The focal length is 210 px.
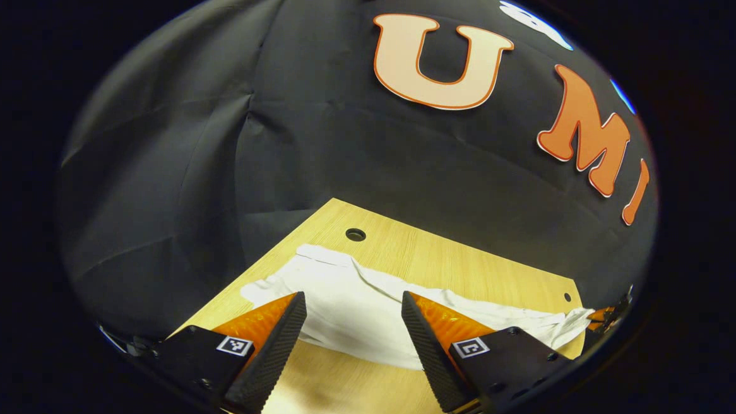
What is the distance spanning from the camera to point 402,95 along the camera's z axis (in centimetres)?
39.3

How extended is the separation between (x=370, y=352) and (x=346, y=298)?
0.418ft

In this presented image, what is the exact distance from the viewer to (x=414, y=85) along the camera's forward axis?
0.37 m

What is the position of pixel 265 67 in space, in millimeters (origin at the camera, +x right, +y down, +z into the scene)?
(-253, -411, 346)

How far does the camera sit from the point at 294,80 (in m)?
0.40

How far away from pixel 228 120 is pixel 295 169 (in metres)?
0.26

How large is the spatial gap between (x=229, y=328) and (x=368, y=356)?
274 mm

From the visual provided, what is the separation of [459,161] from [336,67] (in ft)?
1.33

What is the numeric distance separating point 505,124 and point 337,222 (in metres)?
0.53

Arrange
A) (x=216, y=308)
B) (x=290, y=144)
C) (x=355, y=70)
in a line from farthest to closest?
(x=290, y=144) > (x=355, y=70) > (x=216, y=308)

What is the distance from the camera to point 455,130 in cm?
39.6

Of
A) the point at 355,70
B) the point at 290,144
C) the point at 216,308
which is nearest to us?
the point at 216,308

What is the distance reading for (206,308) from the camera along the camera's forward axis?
0.22 metres

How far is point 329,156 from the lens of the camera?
56.1cm

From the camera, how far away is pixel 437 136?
420mm

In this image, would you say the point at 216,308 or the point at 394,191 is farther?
the point at 394,191

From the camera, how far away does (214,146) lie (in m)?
0.38

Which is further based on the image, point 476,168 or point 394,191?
point 394,191

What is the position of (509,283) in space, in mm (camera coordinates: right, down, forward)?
(444, 263, 473)

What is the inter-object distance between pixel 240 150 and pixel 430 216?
1.895 feet

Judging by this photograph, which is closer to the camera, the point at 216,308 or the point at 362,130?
the point at 216,308

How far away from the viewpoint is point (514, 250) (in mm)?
497

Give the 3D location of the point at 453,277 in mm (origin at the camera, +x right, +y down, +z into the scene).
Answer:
(225, 205, 463)
